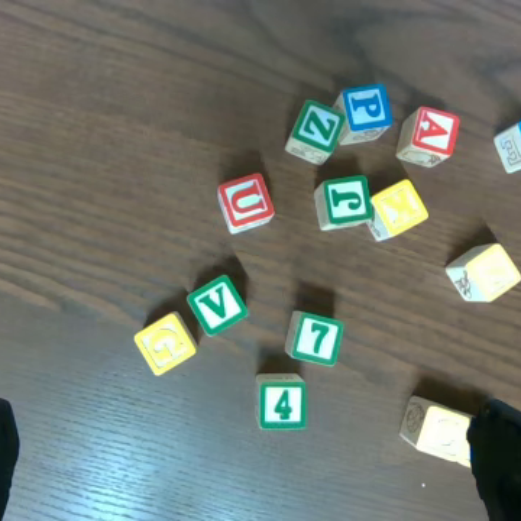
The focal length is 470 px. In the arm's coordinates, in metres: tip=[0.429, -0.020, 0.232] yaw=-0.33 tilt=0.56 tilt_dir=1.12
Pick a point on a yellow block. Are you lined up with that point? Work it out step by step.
Yellow block: at (167, 345)
Where the gripper would land: (212, 341)
Error right in the image ≈ -0.029 m
Error up in the image ≈ -0.001 m
Image right, in the arm's axes = (cos(yaw), sin(yaw)) = (cos(-0.33), sin(-0.33)) = (0.946, -0.324)
Image up, in the arm's axes = (-sin(yaw), cos(yaw)) = (0.324, 0.946)
Move = error right × image right + error up × image up = -0.029 × (0.946, -0.324) + (-0.001) × (0.324, 0.946) = (-0.028, 0.008) m
New position = tip + move = (0.429, -0.020) + (-0.028, 0.008) = (0.401, -0.012) m
Distance to move = √((-0.028)² + 0.008²) = 0.029 m
Lined up (within 0.02 m)? 0.029 ≥ 0.02, so no
